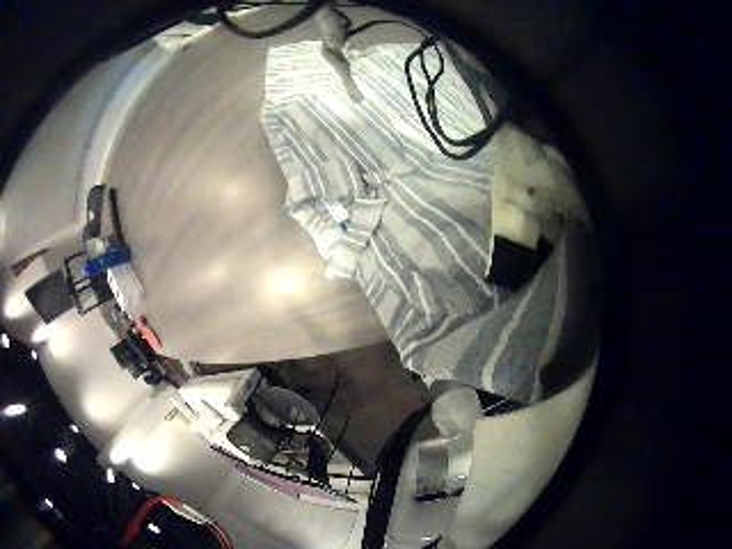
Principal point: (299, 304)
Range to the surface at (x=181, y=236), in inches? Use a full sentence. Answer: From where the picture was taken, the surface at (x=181, y=236) is about 14.8in away.
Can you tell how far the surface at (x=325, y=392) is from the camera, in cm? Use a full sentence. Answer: The surface at (x=325, y=392) is at a depth of 165.2cm.
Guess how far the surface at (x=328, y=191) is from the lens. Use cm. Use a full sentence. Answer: The range from the camera to the surface at (x=328, y=191) is 20.2cm.
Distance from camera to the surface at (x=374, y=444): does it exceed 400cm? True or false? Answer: false
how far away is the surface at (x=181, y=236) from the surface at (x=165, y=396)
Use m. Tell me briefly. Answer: Straight-line distance, the surface at (x=165, y=396) to the surface at (x=181, y=236): 4.809m.
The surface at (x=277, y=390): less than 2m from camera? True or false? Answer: true
